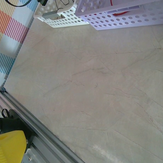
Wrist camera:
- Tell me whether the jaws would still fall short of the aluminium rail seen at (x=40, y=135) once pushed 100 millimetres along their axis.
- yes
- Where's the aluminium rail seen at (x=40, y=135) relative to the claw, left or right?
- left
